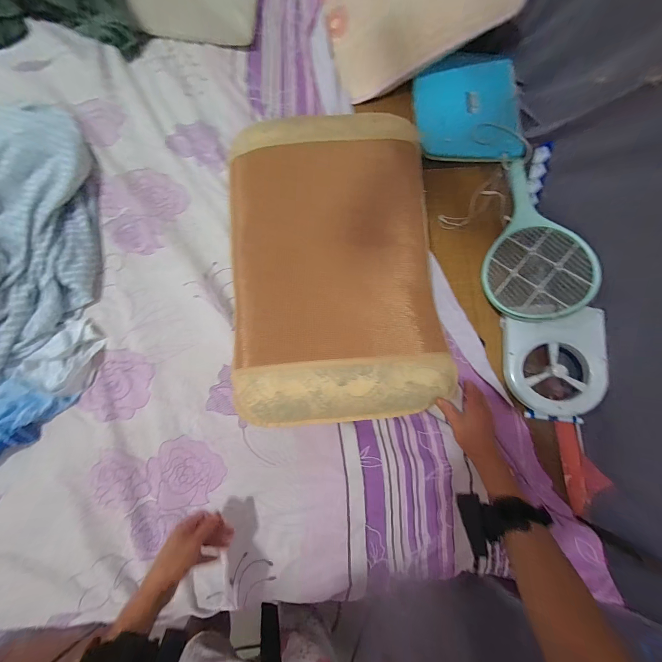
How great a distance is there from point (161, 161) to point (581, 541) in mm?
1188

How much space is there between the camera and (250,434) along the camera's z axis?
1.823 ft

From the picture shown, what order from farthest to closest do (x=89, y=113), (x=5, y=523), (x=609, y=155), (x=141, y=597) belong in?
(x=89, y=113) → (x=609, y=155) → (x=5, y=523) → (x=141, y=597)

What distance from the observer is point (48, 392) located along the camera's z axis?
508 millimetres

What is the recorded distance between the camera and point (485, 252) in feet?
2.210

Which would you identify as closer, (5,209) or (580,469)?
(5,209)

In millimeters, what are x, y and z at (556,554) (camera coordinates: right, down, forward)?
(250, 247, 310)

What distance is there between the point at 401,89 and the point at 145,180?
0.659 meters

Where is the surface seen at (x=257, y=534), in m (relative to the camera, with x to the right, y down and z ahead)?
(-0.137, 0.382, 0.525)

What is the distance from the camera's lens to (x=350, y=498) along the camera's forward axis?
0.551 metres

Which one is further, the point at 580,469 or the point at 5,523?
the point at 580,469

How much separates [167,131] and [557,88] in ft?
2.883

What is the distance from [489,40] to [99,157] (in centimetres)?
92.5

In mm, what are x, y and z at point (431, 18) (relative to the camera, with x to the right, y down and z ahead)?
(230, -713, 640)

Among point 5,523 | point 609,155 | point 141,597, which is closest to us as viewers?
point 141,597

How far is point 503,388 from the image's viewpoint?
0.609 m

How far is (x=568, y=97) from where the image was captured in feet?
1.990

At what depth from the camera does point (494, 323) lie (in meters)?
0.638

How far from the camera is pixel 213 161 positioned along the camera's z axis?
2.074ft

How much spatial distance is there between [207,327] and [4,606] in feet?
1.878

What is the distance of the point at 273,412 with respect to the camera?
0.491 meters

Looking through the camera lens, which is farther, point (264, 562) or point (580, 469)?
point (580, 469)

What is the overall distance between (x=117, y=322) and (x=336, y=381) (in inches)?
17.96
